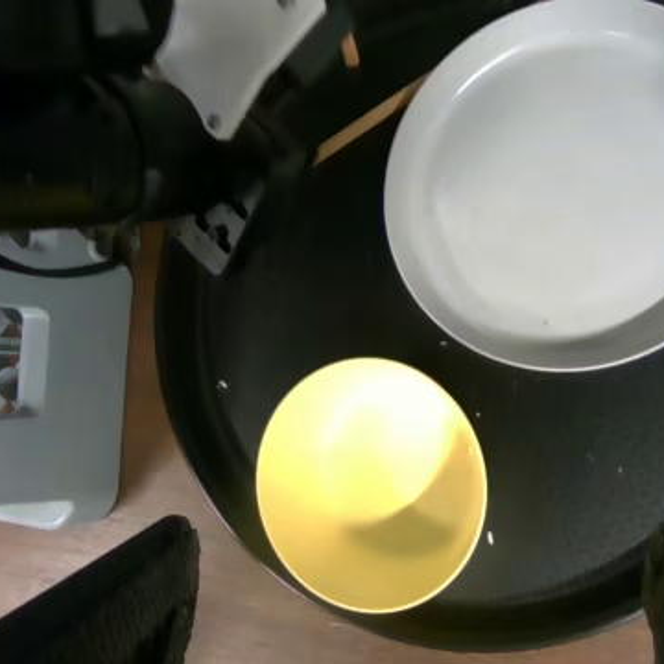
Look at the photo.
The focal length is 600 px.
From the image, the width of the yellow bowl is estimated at 4.7 inches.
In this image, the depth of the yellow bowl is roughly 12.8 inches.
